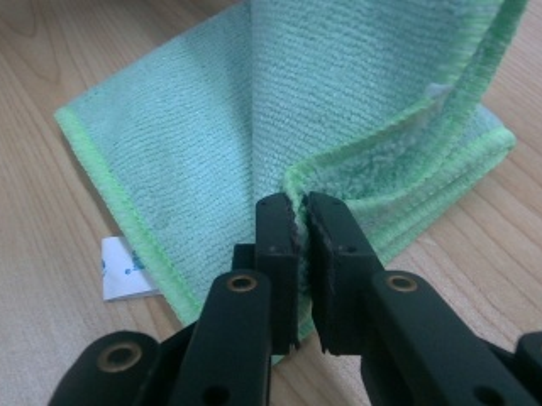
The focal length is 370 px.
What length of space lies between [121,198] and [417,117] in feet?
0.291

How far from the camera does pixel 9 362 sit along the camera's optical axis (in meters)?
0.110

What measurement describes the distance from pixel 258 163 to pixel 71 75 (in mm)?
111

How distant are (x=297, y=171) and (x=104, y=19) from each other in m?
0.148

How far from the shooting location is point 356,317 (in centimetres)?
7.5

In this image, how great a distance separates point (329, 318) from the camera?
7.6 cm

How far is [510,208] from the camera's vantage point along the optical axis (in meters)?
0.126

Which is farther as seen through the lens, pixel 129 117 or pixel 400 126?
pixel 129 117

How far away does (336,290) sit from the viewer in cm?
7.4

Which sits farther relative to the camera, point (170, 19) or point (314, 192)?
point (170, 19)

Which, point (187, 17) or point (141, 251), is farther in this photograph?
point (187, 17)

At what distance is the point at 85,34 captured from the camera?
0.585ft

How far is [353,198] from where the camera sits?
0.339ft

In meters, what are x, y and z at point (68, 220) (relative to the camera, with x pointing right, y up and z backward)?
(-0.073, -0.006, -0.131)

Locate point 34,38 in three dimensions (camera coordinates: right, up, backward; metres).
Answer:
(-0.117, 0.082, -0.179)

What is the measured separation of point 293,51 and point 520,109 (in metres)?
0.099

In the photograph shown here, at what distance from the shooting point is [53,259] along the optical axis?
12.4cm
